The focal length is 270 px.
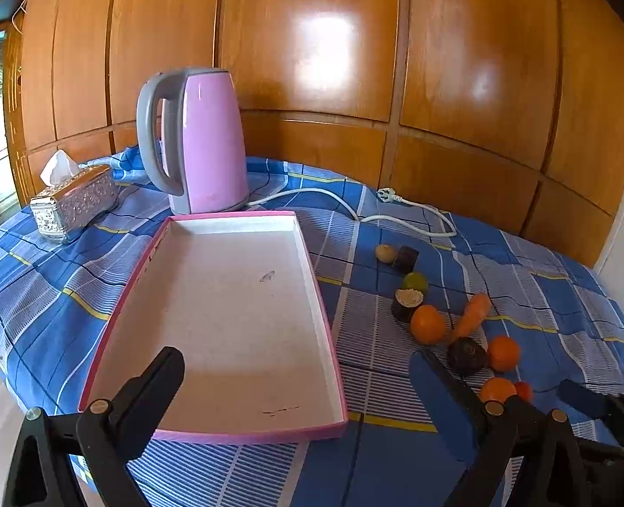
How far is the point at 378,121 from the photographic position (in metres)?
0.49

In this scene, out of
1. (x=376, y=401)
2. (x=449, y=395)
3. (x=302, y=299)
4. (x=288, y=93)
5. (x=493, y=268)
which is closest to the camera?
(x=449, y=395)

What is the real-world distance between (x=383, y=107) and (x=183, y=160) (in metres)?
0.38

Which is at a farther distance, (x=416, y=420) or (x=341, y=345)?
(x=341, y=345)

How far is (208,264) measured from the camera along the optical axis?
12.09 inches

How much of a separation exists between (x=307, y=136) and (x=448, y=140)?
0.970 feet

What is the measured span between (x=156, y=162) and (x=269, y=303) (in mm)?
238

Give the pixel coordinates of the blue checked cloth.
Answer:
(34,288)

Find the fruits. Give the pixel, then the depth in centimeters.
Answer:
(428, 325), 23.0 centimeters

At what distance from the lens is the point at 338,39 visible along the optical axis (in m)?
0.41

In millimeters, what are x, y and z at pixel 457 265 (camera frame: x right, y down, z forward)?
(224, 15, 371)

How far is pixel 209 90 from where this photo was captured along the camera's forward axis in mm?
313

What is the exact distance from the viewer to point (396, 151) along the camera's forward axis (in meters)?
0.51

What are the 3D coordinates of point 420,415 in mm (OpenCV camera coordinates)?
(89, 126, 174)

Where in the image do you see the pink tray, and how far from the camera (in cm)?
(320, 317), 22.1 cm

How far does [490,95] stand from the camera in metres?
0.39

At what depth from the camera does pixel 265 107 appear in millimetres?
507

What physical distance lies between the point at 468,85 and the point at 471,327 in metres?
0.47

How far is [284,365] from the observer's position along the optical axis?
8.00 inches

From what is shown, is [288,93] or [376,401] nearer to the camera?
[376,401]
